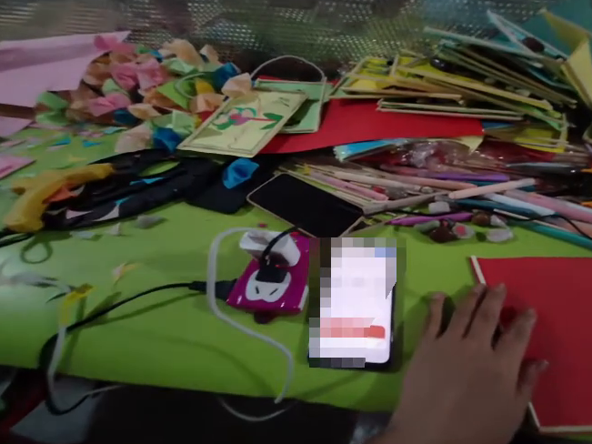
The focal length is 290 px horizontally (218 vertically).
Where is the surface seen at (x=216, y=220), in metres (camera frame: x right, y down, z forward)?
(-0.093, -0.004, 0.391)

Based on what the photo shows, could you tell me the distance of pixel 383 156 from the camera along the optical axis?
37.1 centimetres

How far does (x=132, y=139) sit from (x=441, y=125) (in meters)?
0.449

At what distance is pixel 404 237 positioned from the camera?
329mm

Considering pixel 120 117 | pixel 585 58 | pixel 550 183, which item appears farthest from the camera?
pixel 120 117

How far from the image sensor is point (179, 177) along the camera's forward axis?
1.478 ft

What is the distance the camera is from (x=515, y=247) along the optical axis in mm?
298

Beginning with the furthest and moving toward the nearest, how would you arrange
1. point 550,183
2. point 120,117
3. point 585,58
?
point 120,117, point 550,183, point 585,58

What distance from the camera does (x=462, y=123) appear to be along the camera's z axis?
312 millimetres

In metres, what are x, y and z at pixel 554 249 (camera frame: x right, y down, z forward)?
(0.302, 0.047, 0.286)

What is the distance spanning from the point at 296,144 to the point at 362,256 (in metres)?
0.229

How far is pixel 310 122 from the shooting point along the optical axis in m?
0.436

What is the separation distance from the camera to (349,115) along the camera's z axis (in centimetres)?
40.1

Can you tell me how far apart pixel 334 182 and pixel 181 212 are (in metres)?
0.199

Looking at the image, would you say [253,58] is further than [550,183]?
Yes

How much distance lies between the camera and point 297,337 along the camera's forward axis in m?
0.282

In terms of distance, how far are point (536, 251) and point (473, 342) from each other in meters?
0.167

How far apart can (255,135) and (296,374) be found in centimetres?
38.5

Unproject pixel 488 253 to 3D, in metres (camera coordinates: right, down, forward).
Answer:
(0.221, 0.051, 0.300)

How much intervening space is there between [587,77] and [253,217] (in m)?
0.486

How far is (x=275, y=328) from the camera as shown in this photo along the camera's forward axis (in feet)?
0.951

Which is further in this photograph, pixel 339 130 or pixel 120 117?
pixel 120 117

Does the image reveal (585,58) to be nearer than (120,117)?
Yes
